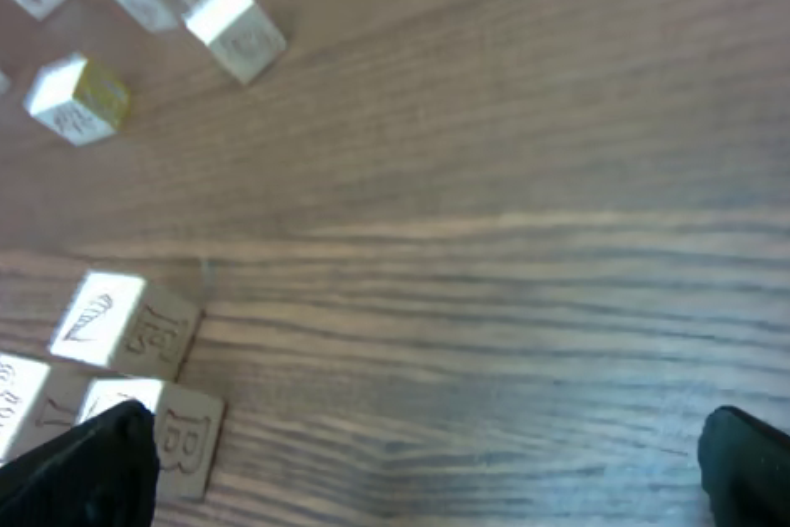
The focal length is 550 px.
Quick sanity check: is the white cube near (187,410) closer than 200 millimetres to the end effector tips?
A: No
B: Yes
B
How long is a straight line from the fingertips to the block near (128,328)?
A: 296 millimetres
B: 62 millimetres
C: 28 millimetres
D: 135 millimetres
D
